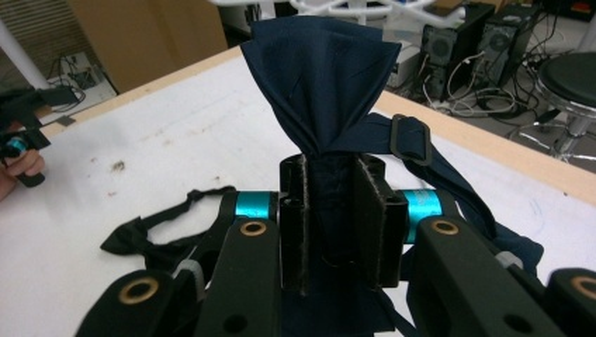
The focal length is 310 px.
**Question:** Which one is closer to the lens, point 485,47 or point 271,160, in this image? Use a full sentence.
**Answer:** Between point 485,47 and point 271,160, the lens is nearest to point 271,160.

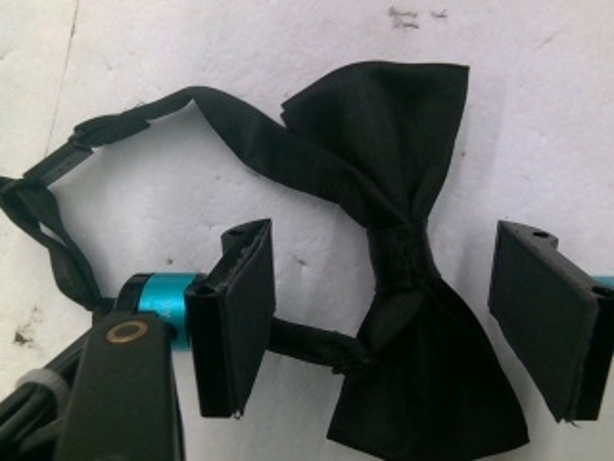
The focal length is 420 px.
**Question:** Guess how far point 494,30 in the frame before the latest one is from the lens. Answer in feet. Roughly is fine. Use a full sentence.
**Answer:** The distance from the camera to point 494,30 in the frame before the latest one is 5ft.

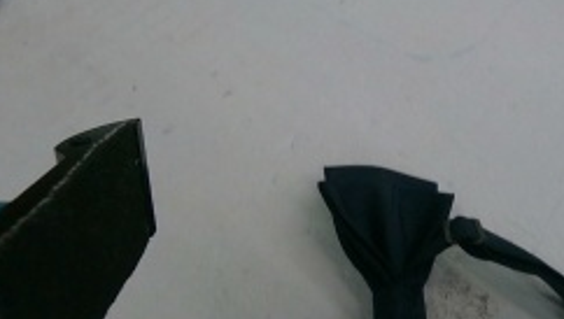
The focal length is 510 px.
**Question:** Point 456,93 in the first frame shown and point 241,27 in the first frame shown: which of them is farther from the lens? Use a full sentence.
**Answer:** When point 456,93 in the first frame shown and point 241,27 in the first frame shown are compared by camera distance, the farther is point 241,27 in the first frame shown.

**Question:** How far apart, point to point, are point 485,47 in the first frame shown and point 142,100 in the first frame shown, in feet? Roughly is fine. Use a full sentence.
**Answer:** The distance separating point 485,47 in the first frame shown and point 142,100 in the first frame shown is roughly 5ft.

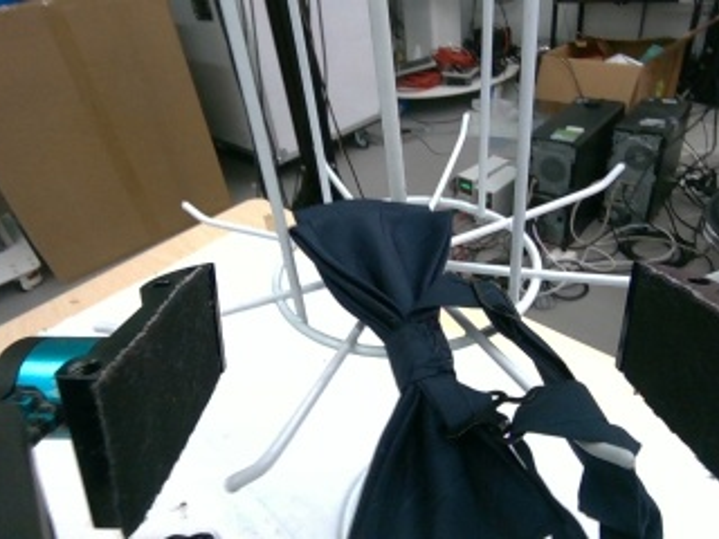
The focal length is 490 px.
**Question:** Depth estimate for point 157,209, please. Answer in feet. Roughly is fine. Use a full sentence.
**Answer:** The z-distance from the camera to point 157,209 is 7ft.

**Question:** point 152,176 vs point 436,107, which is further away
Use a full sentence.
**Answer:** Seen from the camera, of point 152,176 and point 436,107 the further one is point 436,107.

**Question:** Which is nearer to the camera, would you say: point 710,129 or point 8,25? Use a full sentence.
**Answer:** Comparing point 710,129 and point 8,25, the smaller distance from the camera belongs to point 8,25.

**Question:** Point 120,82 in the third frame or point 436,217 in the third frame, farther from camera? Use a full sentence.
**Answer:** Seen from the camera, of point 120,82 in the third frame and point 436,217 in the third frame the further one is point 120,82 in the third frame.

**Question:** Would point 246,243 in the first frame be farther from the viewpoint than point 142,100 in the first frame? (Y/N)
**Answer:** N

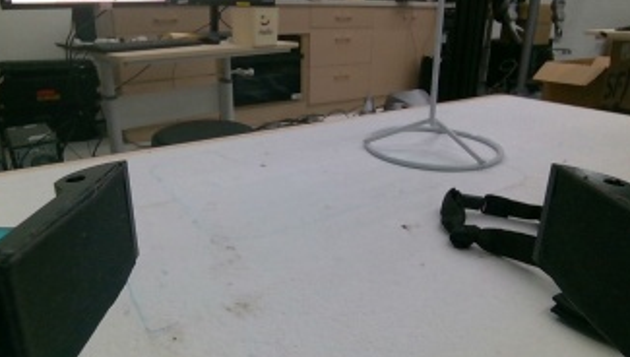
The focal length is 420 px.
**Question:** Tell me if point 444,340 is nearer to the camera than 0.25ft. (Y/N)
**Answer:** N

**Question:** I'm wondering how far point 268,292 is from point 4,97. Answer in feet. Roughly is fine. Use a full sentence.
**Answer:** A string stretched from point 4,97 to point 268,292 would measure 9ft.

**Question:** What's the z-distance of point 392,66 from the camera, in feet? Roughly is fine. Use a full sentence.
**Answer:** By my estimate, point 392,66 is 11ft from the camera.

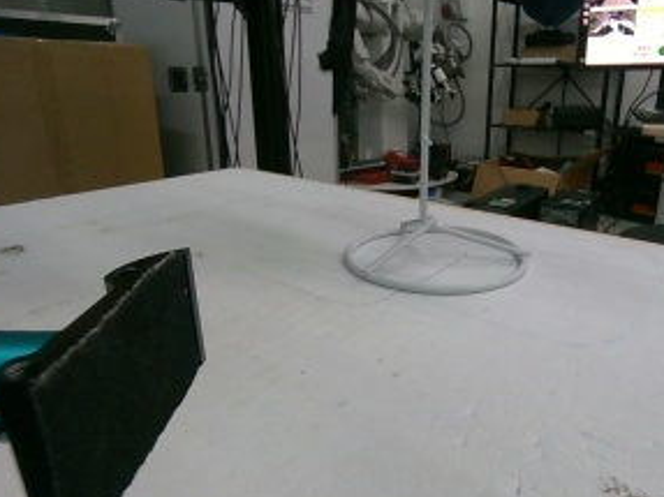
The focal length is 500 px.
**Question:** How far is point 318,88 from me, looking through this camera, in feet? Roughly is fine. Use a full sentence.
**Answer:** The scene depth at point 318,88 is 9ft.

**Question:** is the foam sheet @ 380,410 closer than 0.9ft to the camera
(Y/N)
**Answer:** Y

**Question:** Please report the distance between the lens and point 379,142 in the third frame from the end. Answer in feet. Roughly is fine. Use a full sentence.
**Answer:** From where the picture was taken, point 379,142 in the third frame from the end is about 9ft away.

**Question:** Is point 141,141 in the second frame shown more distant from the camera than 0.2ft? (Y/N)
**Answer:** Y

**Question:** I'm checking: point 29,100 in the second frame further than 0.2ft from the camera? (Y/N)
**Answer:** Y

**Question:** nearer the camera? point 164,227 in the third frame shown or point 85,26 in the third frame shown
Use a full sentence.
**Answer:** Of point 164,227 in the third frame shown and point 85,26 in the third frame shown, the one in front from the camera's view is point 164,227 in the third frame shown.

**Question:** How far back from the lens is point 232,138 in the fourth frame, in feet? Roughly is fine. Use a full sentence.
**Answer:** Relative to the camera, point 232,138 in the fourth frame sits at a depth of 8ft.

